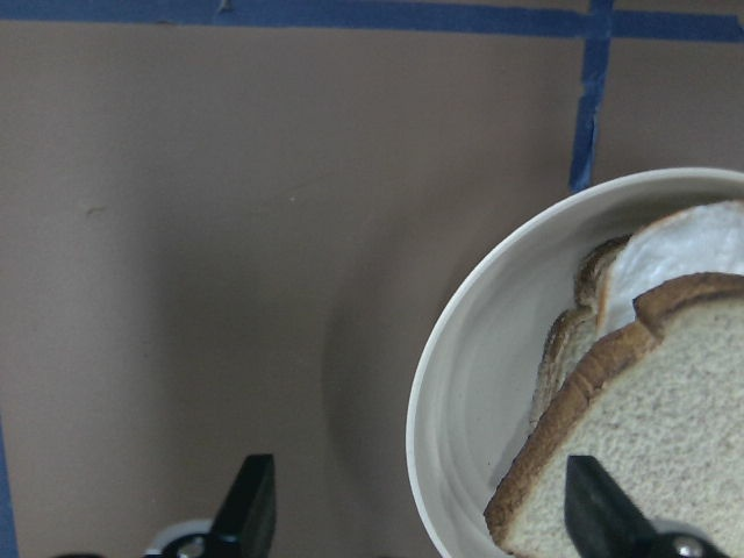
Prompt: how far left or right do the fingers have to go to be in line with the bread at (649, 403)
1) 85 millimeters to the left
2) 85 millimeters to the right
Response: 2)

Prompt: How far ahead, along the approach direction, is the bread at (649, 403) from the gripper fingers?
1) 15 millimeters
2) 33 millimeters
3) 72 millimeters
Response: 2)

